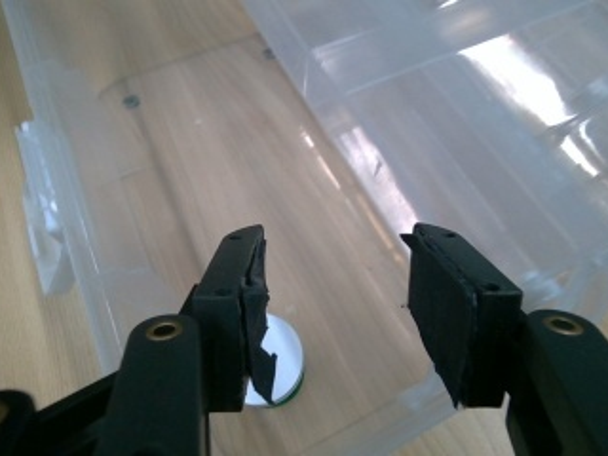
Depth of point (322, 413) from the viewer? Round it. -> 9 in
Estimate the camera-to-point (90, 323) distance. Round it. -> 10 in
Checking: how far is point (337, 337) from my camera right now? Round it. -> 10 in
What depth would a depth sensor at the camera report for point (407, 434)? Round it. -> 9 in
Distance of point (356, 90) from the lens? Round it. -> 13 in
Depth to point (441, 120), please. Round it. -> 12 in
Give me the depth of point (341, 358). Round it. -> 9 in
